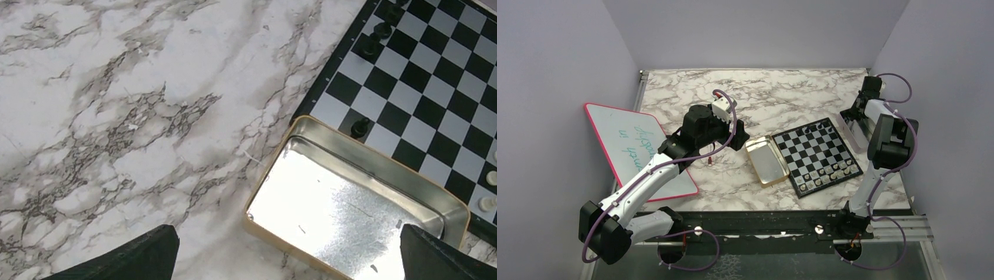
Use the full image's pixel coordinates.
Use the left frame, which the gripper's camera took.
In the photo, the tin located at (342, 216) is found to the right of the gripper.
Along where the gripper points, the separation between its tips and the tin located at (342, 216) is 5.4 inches.
